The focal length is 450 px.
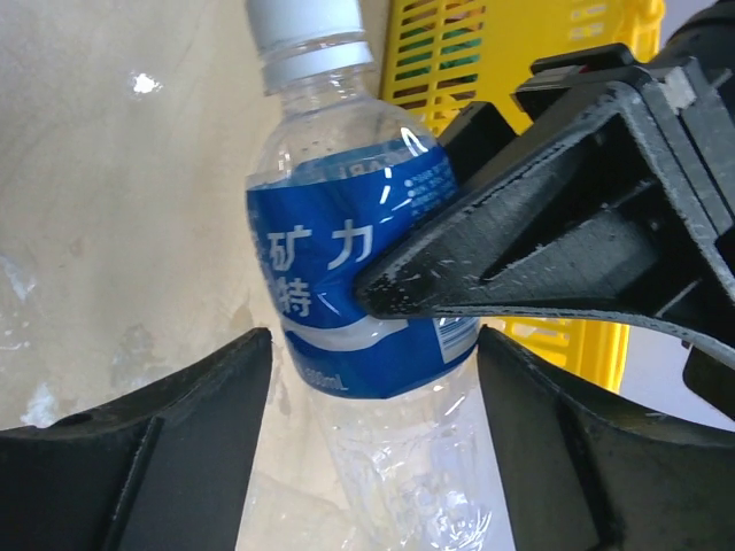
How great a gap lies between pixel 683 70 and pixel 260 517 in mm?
403

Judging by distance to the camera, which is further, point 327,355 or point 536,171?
point 327,355

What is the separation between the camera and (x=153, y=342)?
27.8 centimetres

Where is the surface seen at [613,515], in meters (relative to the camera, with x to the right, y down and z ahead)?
(0.034, 0.034, 0.065)

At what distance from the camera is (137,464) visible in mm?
69

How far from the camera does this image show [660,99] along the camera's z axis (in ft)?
0.323

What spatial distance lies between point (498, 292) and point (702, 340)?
60mm

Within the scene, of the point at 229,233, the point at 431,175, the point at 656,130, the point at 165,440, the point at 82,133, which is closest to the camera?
the point at 165,440

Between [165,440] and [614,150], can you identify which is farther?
[614,150]

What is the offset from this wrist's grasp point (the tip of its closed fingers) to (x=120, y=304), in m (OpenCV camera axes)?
(-0.146, -0.005, 0.108)

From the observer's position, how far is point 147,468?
0.071 meters

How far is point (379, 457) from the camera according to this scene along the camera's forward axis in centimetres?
16.6

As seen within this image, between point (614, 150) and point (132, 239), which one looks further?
point (132, 239)

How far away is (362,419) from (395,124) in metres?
0.096

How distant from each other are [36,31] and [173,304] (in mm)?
156

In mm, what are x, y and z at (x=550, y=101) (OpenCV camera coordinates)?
(51, -53, 132)

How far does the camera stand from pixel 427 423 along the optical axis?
6.15 inches

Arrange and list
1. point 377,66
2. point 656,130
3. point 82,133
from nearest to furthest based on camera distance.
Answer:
point 656,130 < point 82,133 < point 377,66

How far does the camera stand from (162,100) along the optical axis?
26.7cm

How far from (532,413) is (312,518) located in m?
0.409

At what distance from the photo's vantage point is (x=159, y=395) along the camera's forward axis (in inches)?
3.51

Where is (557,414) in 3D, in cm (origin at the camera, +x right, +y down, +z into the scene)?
(3.3, 2.4, 8.2)

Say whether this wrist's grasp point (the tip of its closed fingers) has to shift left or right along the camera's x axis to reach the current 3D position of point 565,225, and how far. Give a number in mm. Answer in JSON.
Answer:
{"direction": "right", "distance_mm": 52}

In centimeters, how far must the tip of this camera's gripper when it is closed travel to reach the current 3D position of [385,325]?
2.0

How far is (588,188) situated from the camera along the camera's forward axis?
11.8 centimetres

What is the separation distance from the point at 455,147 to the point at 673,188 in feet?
0.243

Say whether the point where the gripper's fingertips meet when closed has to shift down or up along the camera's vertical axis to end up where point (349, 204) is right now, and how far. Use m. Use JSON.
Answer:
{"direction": "up", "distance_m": 0.038}
